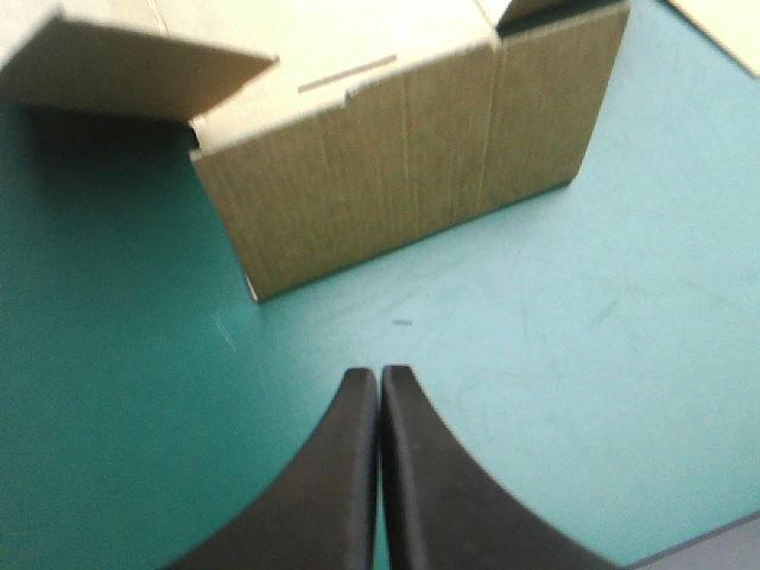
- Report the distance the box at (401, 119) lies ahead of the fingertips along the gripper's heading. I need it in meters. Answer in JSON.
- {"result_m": 0.120}
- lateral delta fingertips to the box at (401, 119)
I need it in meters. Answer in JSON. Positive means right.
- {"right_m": 0.009}
